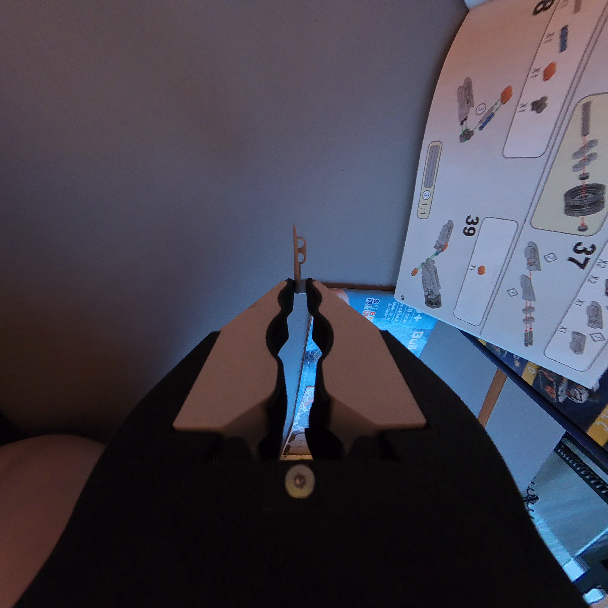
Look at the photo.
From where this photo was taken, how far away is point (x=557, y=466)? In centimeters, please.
214.8
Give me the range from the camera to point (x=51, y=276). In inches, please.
6.9
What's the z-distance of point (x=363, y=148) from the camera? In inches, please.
6.7
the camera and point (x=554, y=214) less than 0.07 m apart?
nope
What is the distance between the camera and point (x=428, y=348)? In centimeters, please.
26.9
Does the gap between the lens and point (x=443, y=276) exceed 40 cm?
nope
